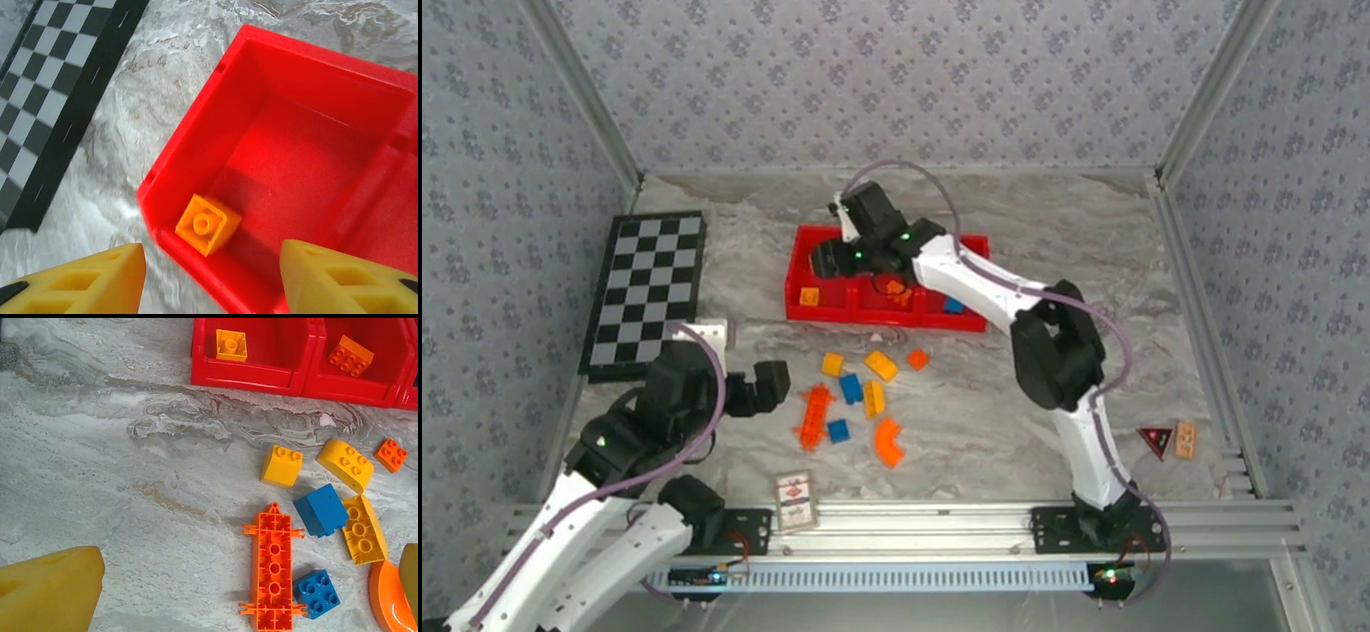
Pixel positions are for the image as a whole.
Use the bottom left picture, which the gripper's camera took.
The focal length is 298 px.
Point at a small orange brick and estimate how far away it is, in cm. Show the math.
Pixel: (391, 455)
Edge pixels: (381, 446), (402, 464)
Size in pixels = sqrt((402 - 381)^2 + (464 - 446)^2) = 28 px
Physical size ≈ 3.2 cm
Depth = focal length * physical size / size in pixels = 298 * 3.2 / 28 = 34.1 cm
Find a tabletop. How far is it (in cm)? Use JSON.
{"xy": [114, 466], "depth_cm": 27.6}
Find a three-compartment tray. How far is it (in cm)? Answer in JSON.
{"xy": [250, 382], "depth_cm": 31.2}
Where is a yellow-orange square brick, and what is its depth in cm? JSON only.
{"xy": [231, 344], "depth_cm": 31.3}
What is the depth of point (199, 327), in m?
0.27
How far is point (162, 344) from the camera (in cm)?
34.0
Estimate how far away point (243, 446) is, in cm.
31.9
